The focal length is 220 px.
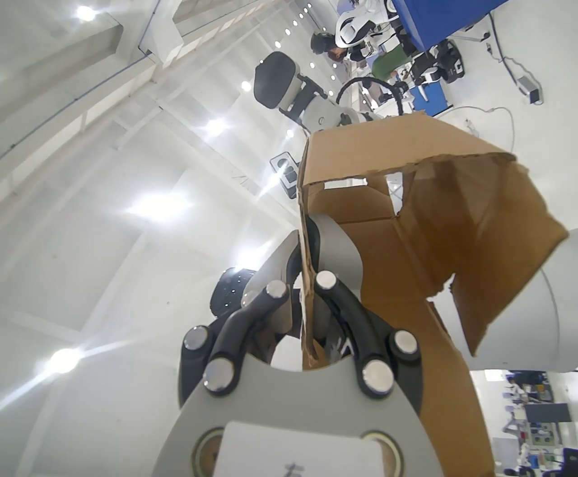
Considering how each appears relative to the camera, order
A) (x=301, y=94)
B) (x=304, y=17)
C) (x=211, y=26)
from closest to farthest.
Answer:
1. (x=301, y=94)
2. (x=211, y=26)
3. (x=304, y=17)

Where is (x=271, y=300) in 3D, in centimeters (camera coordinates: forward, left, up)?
(8.0, 0.9, -2.6)

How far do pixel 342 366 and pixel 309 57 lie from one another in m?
8.231

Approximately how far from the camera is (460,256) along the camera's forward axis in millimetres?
133

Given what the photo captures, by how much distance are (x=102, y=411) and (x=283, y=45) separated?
29.296 ft

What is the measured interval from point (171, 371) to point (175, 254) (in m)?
1.888

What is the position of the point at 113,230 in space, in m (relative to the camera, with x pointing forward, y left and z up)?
(3.223, 2.887, 0.000)

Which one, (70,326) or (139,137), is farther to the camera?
(139,137)

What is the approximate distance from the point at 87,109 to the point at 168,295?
10.182 ft

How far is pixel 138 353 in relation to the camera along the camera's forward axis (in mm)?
3158

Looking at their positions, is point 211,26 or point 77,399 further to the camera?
point 211,26

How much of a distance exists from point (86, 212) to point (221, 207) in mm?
2081

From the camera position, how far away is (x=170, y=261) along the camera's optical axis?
3589 mm

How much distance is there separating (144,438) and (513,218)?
4942 millimetres

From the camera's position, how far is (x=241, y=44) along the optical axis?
205.36 inches

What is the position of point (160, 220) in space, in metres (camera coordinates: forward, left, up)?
(3.607, 2.345, 0.169)

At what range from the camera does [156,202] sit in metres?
3.608

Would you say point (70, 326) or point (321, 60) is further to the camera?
point (321, 60)

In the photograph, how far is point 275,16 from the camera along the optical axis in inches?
238.41

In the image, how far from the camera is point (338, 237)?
106mm

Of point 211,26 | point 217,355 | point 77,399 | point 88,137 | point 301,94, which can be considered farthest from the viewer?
point 211,26

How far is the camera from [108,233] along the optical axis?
318.4 cm

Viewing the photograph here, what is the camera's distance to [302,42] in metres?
6.364
